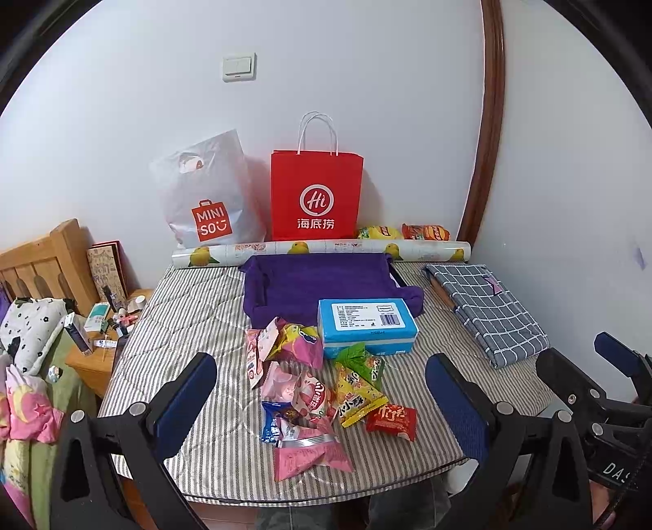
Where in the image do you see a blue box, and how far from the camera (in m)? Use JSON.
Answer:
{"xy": [367, 322], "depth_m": 0.386}

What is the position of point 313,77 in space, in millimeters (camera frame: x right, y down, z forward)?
(-20, -533, 498)

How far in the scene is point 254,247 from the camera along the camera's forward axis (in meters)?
0.589

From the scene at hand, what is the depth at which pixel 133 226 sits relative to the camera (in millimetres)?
643

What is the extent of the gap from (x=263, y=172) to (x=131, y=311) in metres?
0.616

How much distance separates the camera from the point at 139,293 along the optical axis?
75.0 cm

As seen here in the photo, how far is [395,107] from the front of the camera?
0.570 meters

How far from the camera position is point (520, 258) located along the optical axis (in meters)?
0.597

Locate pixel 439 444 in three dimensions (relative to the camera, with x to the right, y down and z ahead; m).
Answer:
(0.165, 0.227, 0.264)

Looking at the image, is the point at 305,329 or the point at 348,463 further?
the point at 305,329

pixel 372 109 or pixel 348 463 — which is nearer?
pixel 348 463

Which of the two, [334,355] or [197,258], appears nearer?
[334,355]

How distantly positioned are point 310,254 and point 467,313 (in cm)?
39.1

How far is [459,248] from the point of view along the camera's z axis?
2.284 ft

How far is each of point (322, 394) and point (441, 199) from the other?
754 millimetres

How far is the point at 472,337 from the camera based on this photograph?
44.3 cm

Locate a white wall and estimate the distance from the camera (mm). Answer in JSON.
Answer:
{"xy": [367, 82], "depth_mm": 520}

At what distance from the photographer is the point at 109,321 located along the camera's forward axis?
60.7 cm

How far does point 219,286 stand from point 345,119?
54.5 centimetres
